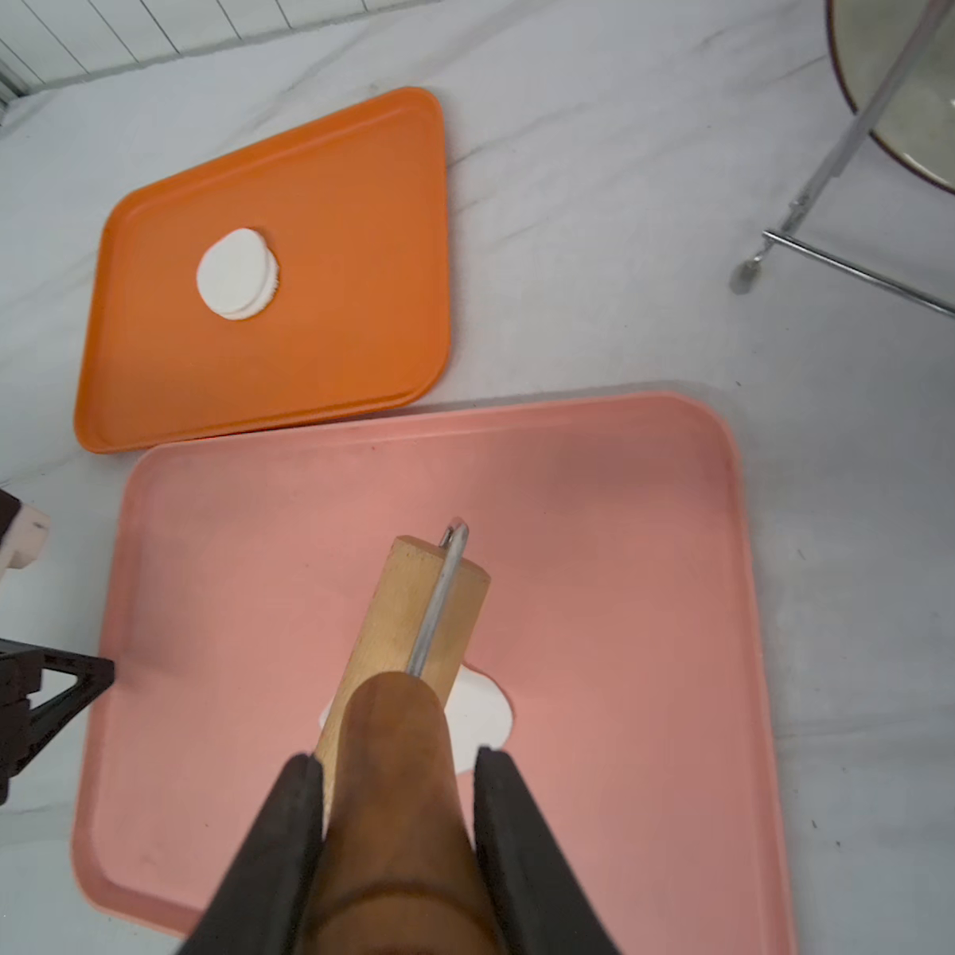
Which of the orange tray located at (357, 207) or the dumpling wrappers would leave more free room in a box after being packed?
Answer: the dumpling wrappers
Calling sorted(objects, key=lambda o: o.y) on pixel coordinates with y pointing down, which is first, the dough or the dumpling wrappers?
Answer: the dumpling wrappers
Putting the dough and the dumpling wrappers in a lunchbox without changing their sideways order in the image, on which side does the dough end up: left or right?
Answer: right
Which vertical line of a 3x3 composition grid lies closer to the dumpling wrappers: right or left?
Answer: left
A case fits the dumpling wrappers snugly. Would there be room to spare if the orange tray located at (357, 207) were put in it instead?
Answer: no
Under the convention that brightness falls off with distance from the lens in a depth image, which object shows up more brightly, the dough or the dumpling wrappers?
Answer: the dough
